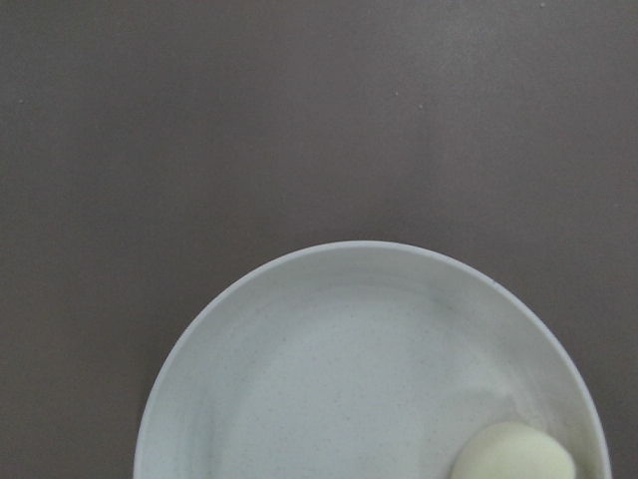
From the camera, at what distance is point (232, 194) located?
24.7cm

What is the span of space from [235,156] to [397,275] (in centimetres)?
10.9

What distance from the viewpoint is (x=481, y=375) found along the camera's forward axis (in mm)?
216

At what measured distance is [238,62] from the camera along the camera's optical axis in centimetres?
26.1

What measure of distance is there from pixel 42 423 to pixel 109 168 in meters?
0.136

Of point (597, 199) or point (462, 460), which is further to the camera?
point (597, 199)

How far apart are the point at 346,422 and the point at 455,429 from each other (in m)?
0.051

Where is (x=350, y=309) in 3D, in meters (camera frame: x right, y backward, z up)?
(0.015, -0.225, -0.035)

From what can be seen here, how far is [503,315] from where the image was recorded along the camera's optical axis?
202 millimetres

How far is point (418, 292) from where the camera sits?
0.714 ft

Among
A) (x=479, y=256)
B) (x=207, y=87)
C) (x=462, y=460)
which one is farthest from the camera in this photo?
(x=207, y=87)

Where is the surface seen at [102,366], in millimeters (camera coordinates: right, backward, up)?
(-111, -235, -66)

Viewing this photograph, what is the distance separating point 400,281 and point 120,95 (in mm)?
188

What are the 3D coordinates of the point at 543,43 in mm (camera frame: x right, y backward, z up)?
(122, -250, 106)

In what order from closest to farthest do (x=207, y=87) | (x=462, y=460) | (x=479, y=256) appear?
(x=462, y=460) → (x=479, y=256) → (x=207, y=87)

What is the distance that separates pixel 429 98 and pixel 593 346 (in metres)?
0.150

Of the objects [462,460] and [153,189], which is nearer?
[462,460]

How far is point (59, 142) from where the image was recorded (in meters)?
0.259

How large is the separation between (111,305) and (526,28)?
0.882 ft

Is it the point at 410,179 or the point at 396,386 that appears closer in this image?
the point at 396,386

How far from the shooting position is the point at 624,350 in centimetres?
22.1

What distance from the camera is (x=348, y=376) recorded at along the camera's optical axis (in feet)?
0.727

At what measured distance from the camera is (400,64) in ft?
0.833
